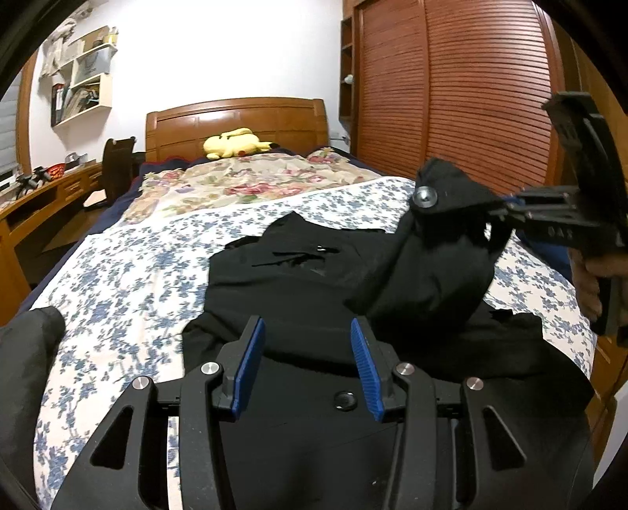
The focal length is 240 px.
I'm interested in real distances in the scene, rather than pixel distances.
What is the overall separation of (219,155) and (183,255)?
1.226 m

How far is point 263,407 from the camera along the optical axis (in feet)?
0.674

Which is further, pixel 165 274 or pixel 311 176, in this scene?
pixel 311 176

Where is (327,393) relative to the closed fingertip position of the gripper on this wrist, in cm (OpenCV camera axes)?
(2.0, 9.6, 9.1)

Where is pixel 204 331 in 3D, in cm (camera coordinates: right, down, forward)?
(-12.8, 8.3, 27.3)

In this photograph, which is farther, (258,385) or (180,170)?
(180,170)

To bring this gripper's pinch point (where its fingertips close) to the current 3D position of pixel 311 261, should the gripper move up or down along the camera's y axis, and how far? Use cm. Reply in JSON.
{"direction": "up", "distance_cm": 4.0}

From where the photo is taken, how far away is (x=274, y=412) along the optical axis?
201 millimetres

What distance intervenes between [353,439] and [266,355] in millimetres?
134

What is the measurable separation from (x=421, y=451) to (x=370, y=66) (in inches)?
74.08

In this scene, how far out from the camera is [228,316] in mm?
284

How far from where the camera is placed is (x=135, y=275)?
0.398 meters

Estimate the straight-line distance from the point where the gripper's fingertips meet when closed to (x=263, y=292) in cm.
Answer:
22.7

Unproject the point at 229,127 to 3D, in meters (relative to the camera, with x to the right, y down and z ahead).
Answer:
(-0.574, -0.997, 1.494)

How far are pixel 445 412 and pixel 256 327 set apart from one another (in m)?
0.085

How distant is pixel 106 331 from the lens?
268mm

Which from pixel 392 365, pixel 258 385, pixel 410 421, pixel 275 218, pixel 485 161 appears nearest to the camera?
pixel 410 421

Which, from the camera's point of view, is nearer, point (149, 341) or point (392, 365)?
point (392, 365)

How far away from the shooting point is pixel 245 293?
339 mm

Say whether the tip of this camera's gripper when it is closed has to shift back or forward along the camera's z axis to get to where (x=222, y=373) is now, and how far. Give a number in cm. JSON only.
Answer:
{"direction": "back", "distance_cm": 5.7}

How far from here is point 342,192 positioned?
0.819 metres

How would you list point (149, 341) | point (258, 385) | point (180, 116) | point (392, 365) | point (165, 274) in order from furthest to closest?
1. point (180, 116)
2. point (165, 274)
3. point (149, 341)
4. point (258, 385)
5. point (392, 365)

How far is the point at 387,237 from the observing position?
509 mm

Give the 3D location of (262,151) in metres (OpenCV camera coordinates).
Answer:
(-0.313, -0.786, 1.531)

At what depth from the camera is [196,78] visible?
4.116ft

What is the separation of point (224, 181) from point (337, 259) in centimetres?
92.1

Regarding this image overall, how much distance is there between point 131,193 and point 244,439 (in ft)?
4.273
